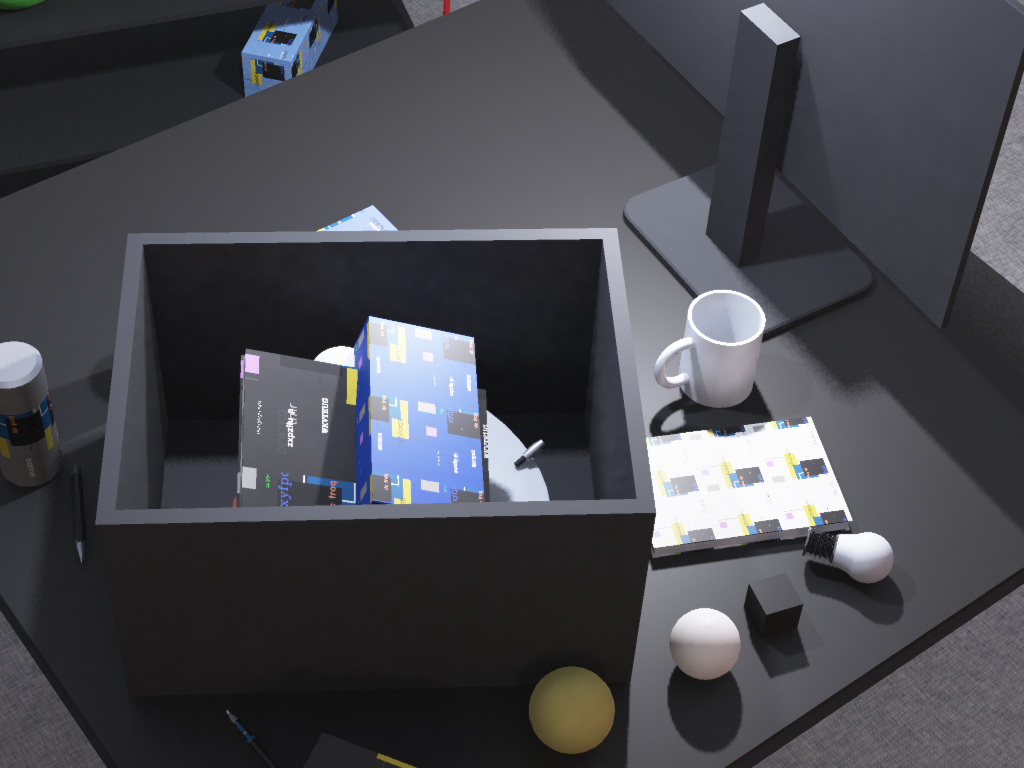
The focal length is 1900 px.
So how far away from us is the book at (x=742, y=487) in this picture? approx. 1.66 m
Compute the depth of the box at (x=416, y=416) in camera coordinates. approx. 1.45 m
Work out which of the spot at (x=431, y=167) and the bulb at (x=853, y=554) is closer to the camera. the bulb at (x=853, y=554)
What's the distance from my viewpoint to the spot at (x=817, y=383)? approx. 1.77 m
closest to cam between the ball at (x=571, y=710) and the spot at (x=800, y=311)? the ball at (x=571, y=710)
The bulb at (x=853, y=554) to the ball at (x=571, y=710), how far? approx. 0.30 m
